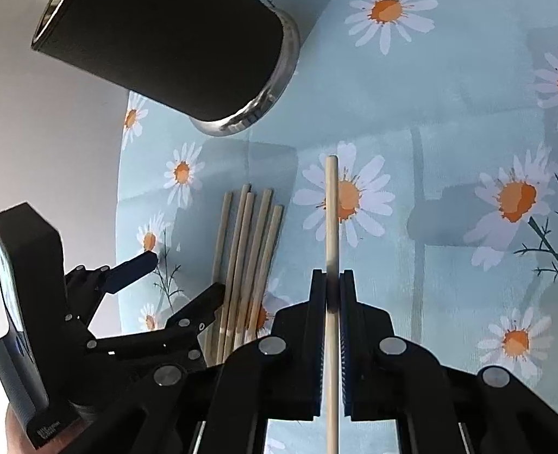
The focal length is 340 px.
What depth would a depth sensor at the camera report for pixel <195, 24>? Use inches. 6.3
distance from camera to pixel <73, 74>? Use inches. 46.7
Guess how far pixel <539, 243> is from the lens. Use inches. 5.1
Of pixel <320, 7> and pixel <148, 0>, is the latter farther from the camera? No
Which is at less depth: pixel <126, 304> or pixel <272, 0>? pixel <272, 0>
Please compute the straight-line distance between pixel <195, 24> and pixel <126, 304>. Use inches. 10.9
